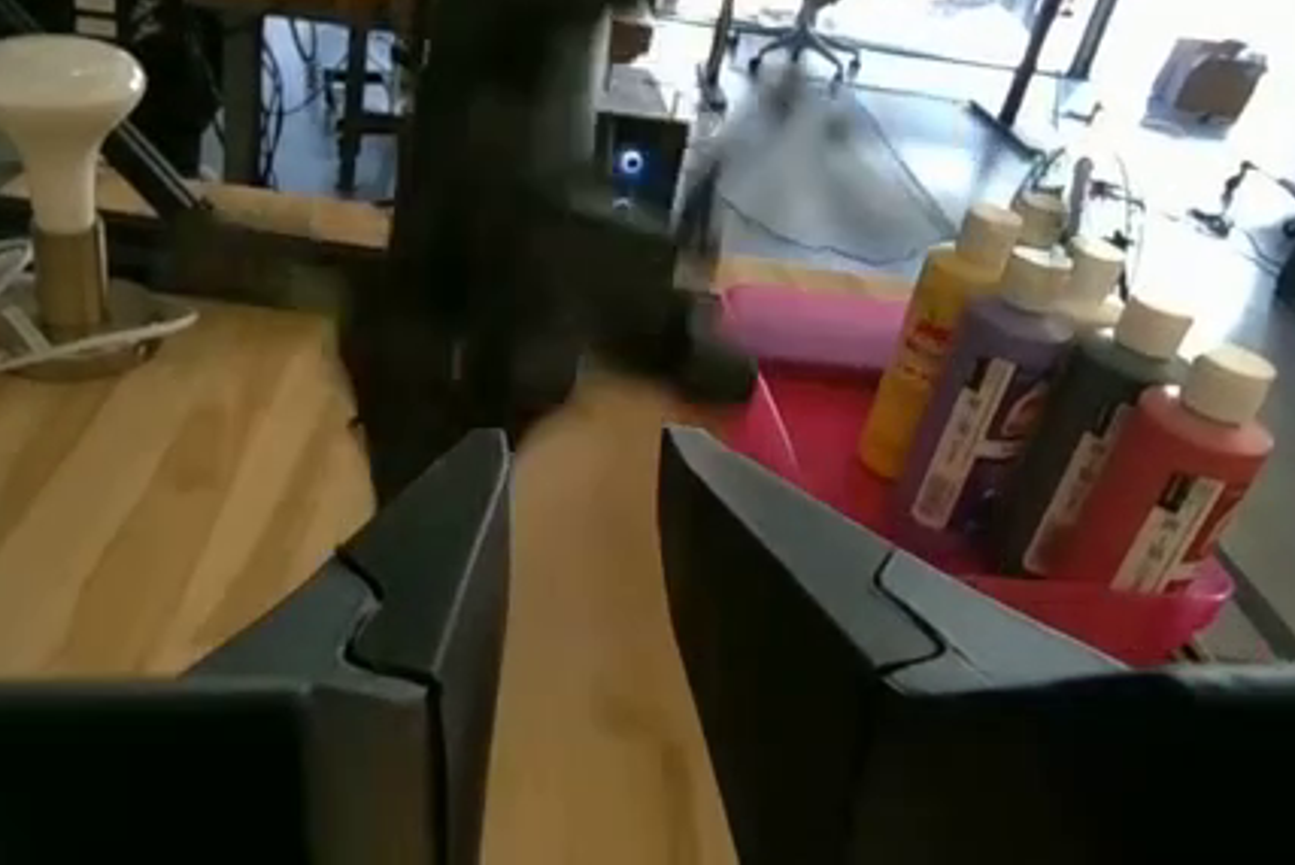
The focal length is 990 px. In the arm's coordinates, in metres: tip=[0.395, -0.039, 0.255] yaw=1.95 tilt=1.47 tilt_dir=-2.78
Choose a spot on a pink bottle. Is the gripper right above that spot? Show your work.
Pink bottle: at (1193, 444)
Spot straight below the gripper: below the picture
Error right in the picture ≈ 0.277 m
Error up in the picture ≈ 0.237 m
Picture right, in the arm's axes = (cos(yaw), sin(yaw)) = (cos(1.95), sin(1.95)) = (-0.370, 0.929)
Picture up, in the arm's axes = (-sin(yaw), cos(yaw)) = (-0.929, -0.370)
Move = error right · picture right + error up · picture up = 0.277 · (-0.370, 0.929) + 0.237 · (-0.929, -0.370) = (-0.323, 0.170) m
Goal = tip + move = (0.395, -0.039) + (-0.323, 0.170) = (0.072, 0.131) m
Distance to move = √((-0.323)² + 0.170²) = 0.365 m
Lined up (within 0.02 m)? 0.365 ≥ 0.02, so no
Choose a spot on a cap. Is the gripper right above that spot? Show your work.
Cap: at (1232, 377)
Spot straight below the gripper: below the picture
Error right in the picture ≈ 0.286 m
Error up in the picture ≈ 0.243 m
Picture right, in the arm's axes = (cos(yaw), sin(yaw)) = (cos(1.95), sin(1.95)) = (-0.370, 0.929)
Picture up, in the arm's axes = (-sin(yaw), cos(yaw)) = (-0.929, -0.370)
Move = error right · picture right + error up · picture up = 0.286 · (-0.370, 0.929) + 0.243 · (-0.929, -0.370) = (-0.332, 0.176) m
Goal = tip + move = (0.395, -0.039) + (-0.332, 0.176) = (0.063, 0.137) m
Distance to move = √((-0.332)² + 0.176²) = 0.376 m
Lined up (within 0.02 m)? 0.376 ≥ 0.02, so no
